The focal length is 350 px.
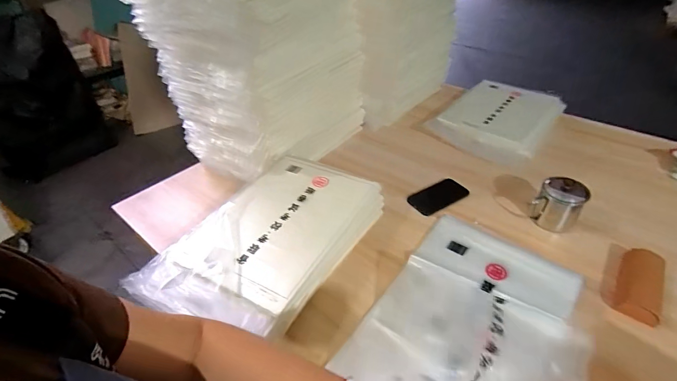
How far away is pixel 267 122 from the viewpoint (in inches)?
31.51

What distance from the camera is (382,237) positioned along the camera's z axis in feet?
2.55

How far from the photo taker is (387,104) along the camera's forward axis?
114.6 cm

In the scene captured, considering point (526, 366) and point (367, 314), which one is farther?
point (367, 314)

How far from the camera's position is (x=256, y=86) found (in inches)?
28.33

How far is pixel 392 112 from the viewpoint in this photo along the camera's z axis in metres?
1.19

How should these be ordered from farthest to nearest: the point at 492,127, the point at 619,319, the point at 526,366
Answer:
1. the point at 492,127
2. the point at 619,319
3. the point at 526,366

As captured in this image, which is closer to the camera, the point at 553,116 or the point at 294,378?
the point at 294,378

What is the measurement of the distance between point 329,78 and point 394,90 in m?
0.26

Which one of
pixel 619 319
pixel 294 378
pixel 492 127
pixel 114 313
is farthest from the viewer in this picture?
pixel 492 127

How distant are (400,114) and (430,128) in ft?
0.52

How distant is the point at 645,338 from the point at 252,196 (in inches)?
29.78

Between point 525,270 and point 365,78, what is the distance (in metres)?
0.69

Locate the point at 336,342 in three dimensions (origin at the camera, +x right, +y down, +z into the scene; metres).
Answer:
(-0.003, 0.260, 0.597)

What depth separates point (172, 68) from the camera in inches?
30.90

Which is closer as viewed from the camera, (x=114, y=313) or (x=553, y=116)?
(x=114, y=313)

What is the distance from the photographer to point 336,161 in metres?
1.01

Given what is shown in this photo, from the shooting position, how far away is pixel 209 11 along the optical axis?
573 mm

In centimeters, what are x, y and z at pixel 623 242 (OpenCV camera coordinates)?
(61.1, 11.1, 74.6)

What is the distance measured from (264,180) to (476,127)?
0.68 metres

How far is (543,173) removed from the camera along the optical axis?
2.992ft

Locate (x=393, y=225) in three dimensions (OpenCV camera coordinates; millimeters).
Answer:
(127, 81, 808)

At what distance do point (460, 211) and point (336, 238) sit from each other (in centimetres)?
32.8
